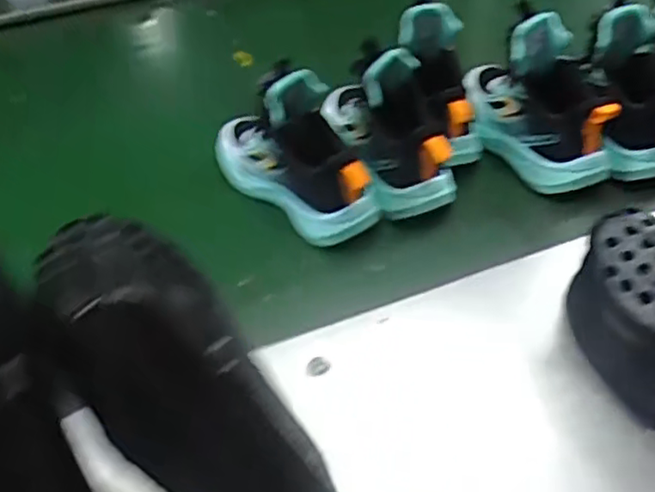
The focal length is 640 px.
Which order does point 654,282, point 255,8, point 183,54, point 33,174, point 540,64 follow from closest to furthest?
point 654,282 < point 540,64 < point 33,174 < point 255,8 < point 183,54

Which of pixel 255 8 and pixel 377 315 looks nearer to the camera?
pixel 377 315

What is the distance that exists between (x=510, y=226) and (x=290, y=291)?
0.702ft

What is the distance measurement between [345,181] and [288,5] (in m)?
0.409

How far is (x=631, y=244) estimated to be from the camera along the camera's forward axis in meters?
0.417

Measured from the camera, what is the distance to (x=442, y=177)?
573 mm

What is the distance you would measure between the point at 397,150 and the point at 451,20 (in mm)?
171

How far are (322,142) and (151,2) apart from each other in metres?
0.513

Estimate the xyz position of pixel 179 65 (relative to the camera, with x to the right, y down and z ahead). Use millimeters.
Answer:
(-233, -284, 1001)

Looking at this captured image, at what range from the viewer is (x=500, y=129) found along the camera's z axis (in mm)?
638

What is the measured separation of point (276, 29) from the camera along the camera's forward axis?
2.904 ft

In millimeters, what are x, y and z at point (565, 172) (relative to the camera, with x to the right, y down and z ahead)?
(219, -68, 585)

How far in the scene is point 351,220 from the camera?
549mm

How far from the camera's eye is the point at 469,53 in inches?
28.74

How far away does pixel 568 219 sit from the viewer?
0.593 metres

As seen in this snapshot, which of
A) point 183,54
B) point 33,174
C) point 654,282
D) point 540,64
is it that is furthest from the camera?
point 183,54

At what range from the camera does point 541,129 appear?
1.905ft

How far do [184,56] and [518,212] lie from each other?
0.622 m

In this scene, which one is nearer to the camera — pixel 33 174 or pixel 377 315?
pixel 377 315

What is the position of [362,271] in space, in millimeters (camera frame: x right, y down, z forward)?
(30, 22, 555)

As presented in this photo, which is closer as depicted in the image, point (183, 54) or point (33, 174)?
point (33, 174)

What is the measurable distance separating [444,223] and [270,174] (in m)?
0.168

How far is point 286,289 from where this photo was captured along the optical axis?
1.824 feet
